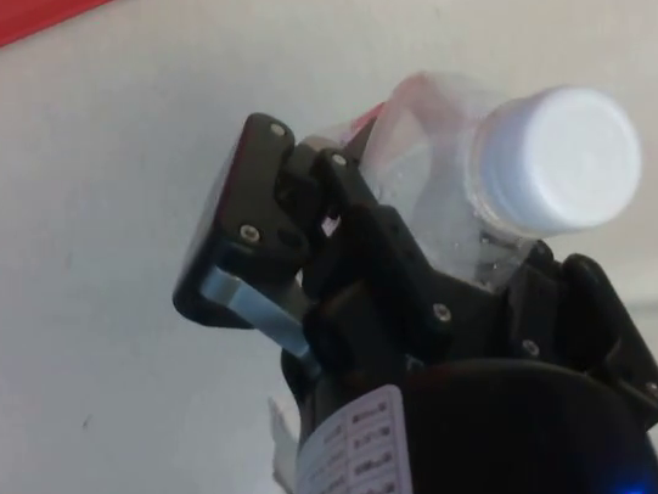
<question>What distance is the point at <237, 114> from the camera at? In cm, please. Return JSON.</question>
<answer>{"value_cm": 47.3}</answer>
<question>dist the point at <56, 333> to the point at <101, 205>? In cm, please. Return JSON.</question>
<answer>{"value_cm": 12.1}</answer>
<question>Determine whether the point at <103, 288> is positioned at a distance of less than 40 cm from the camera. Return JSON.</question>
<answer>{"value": false}</answer>
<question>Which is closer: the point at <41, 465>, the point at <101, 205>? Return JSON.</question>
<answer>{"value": "point at <101, 205>"}</answer>
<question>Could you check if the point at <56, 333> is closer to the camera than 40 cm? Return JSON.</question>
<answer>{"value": false}</answer>
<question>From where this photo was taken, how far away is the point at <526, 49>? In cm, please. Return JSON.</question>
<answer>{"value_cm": 48.3}</answer>
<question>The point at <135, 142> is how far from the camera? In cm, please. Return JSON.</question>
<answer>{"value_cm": 47.3}</answer>
